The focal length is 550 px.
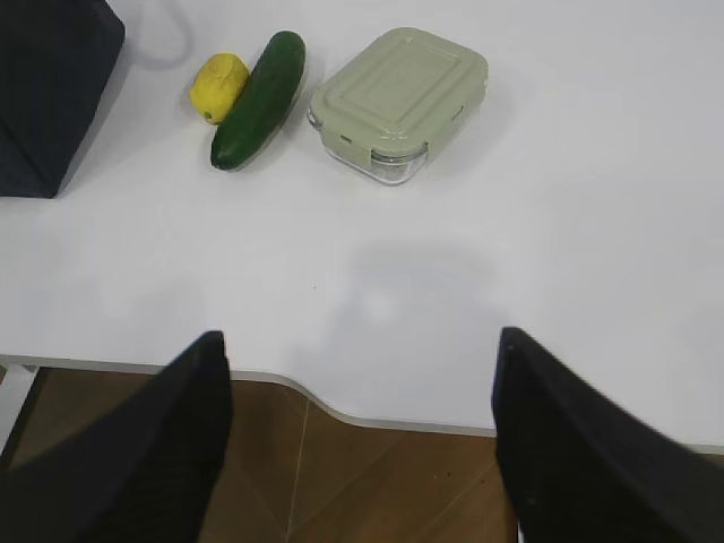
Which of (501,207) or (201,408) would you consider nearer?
(201,408)

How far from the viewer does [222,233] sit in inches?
16.69

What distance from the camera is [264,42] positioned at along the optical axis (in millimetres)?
564

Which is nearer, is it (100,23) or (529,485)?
(529,485)

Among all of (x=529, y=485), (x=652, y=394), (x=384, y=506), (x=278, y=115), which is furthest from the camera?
(x=384, y=506)

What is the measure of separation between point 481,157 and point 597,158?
9.4cm

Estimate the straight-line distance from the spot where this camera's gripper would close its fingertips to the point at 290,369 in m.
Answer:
0.25

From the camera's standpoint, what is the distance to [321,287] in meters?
0.39

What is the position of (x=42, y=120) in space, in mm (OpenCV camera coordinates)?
(-245, -99, 426)

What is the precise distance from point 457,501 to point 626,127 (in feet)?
2.96

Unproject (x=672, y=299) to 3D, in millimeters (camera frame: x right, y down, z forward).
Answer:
(209, 33, 381)

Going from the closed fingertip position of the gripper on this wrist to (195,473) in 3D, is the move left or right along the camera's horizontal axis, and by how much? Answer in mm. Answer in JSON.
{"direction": "left", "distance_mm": 28}

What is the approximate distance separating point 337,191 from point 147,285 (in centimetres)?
15.9

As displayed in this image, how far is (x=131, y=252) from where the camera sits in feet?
1.36

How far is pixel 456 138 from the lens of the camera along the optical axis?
0.48 m

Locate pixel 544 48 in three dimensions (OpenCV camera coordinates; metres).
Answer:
(0.176, -0.198, 0.547)

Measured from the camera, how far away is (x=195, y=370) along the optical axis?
97 mm

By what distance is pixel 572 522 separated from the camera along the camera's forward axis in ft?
0.26

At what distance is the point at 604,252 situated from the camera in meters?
0.41

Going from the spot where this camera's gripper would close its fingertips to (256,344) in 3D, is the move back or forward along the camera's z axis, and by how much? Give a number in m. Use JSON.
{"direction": "forward", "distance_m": 0.248}

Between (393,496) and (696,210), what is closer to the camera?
(696,210)

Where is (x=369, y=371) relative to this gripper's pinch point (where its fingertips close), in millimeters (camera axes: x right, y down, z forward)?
(4, 52, 235)

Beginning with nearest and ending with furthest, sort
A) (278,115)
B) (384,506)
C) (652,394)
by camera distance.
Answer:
(652,394)
(278,115)
(384,506)

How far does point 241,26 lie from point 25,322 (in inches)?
14.19

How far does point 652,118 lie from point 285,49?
1.066 ft

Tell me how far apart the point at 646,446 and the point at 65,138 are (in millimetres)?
483

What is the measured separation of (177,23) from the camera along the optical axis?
1.928 ft
